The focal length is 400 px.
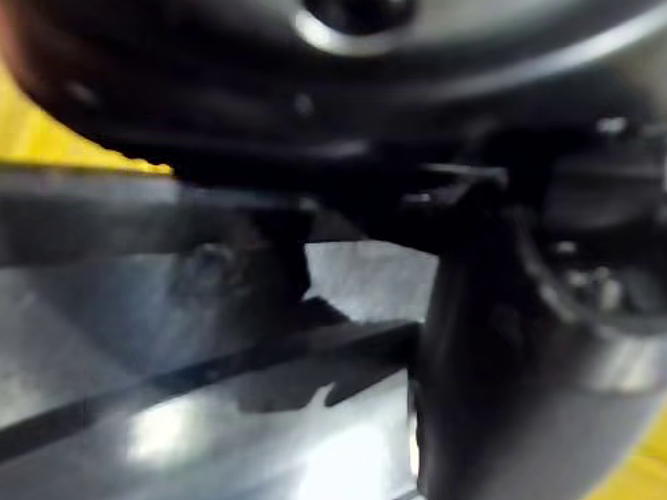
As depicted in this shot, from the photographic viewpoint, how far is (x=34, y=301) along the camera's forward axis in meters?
0.071

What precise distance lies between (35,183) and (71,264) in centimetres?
1.4

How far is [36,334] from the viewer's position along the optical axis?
2.84 inches

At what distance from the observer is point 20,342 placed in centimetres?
7.2

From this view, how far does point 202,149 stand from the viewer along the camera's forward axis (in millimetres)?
60

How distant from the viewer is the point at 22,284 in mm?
69

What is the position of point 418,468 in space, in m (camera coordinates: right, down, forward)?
(0.019, 0.048, 0.083)

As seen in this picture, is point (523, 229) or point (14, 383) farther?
point (14, 383)

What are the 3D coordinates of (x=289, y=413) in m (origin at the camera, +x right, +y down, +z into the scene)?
(-0.011, 0.040, 0.097)

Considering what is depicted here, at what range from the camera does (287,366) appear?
0.302 feet

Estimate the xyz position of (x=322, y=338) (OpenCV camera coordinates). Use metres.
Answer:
(-0.003, 0.021, 0.094)

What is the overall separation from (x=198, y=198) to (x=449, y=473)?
6.8 centimetres

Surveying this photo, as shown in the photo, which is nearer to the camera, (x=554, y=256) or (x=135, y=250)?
(x=554, y=256)

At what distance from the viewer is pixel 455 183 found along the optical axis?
0.065m

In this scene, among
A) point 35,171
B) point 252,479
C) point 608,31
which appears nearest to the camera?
point 608,31

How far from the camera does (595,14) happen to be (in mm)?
42

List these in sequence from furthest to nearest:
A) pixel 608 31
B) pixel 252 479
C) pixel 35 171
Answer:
pixel 252 479
pixel 35 171
pixel 608 31

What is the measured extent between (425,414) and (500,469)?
0.016m

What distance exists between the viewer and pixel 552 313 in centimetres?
4.8

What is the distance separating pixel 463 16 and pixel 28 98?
0.065 meters

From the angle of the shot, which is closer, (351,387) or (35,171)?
(35,171)

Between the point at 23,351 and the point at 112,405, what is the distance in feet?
0.061
